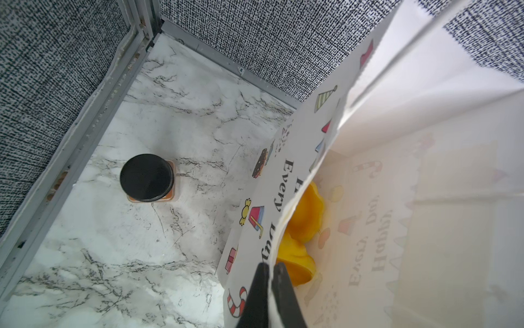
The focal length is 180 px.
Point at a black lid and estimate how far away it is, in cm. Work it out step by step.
Pixel: (146, 174)
Edge pixels: (146, 154), (146, 201)
Span in the image = 201 - 154 = 47 px
Actual span ≈ 4.2 cm
Depth = focal length · actual span / span in the image = 180 · 4.2 / 47 = 16.1 cm
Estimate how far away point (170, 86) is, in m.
0.295
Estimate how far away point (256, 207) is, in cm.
14.7
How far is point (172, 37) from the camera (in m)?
0.319
